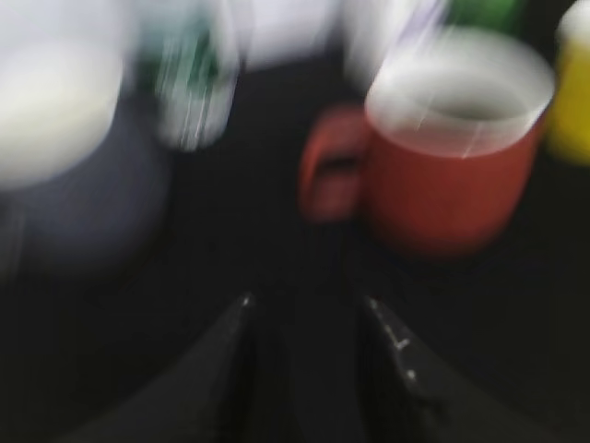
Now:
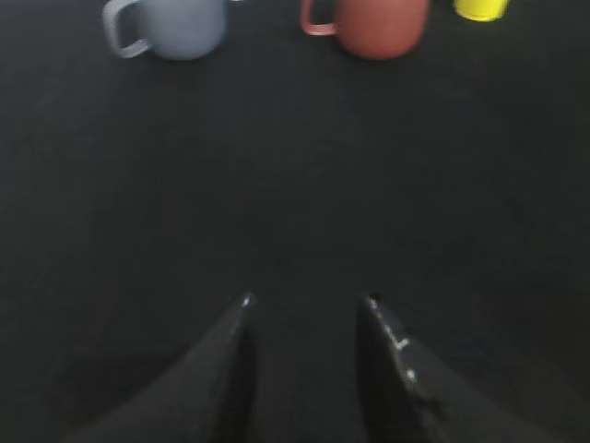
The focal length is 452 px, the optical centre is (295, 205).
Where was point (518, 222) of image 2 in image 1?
out of view
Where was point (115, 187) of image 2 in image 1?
out of view
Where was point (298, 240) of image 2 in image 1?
out of view
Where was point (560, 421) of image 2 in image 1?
out of view
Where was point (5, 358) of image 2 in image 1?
out of view
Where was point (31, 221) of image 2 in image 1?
out of view
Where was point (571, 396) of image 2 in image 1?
out of view
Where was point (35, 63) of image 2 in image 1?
out of view
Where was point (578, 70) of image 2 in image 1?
out of view
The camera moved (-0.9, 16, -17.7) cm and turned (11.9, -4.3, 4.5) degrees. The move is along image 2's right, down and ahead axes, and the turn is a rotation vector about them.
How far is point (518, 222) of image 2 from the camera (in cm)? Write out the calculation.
Same point in image 1: out of view, so can't triangulate
Estimated depth ~ 33.4 cm
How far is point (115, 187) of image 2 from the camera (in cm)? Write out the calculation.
Same point in image 1: out of view, so can't triangulate
Estimated depth ~ 36.5 cm
